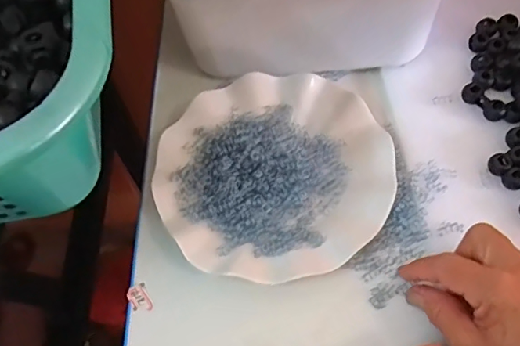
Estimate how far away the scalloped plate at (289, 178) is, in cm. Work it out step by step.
Opposite edges: (150, 181), (397, 181)
Physical size ≈ 19.4 cm
Size in pixels = 397 − 150 = 247 px
Focal length ≈ 490 px
Depth = focal length × physical size / size in pixels = 490 × 19.4 / 247 = 38.5 cm
